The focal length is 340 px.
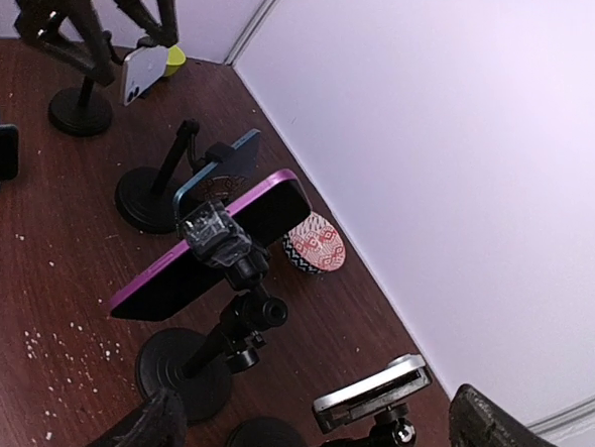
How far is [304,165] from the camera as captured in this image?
0.798m

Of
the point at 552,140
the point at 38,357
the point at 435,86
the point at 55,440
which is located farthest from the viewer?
the point at 435,86

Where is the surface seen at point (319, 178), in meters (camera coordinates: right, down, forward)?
(0.049, -0.104, 0.777)

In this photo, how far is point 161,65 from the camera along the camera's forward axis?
0.462 m

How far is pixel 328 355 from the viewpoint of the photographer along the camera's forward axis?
488 millimetres

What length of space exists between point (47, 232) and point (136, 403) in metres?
0.222

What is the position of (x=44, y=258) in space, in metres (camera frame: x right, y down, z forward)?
(-0.290, 0.039, 0.317)

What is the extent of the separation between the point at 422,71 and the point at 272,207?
0.548m

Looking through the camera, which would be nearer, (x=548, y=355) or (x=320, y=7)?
(x=548, y=355)

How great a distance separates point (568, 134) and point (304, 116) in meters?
0.572

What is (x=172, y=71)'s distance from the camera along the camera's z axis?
64.0 cm

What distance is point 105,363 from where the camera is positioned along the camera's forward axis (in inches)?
11.82

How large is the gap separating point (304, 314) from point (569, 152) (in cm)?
52.2

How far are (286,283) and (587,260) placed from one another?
0.521 meters

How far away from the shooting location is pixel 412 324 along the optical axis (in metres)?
0.667

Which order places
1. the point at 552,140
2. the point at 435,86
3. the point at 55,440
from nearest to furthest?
the point at 55,440 < the point at 552,140 < the point at 435,86

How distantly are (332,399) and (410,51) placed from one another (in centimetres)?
64.8

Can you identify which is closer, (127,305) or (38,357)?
(127,305)

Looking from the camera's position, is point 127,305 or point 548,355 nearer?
point 127,305

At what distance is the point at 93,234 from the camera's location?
0.377 metres

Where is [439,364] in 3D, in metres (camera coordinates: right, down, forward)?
(0.296, 0.297, 0.634)

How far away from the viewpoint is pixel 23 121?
0.384 meters

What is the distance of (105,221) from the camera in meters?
0.397
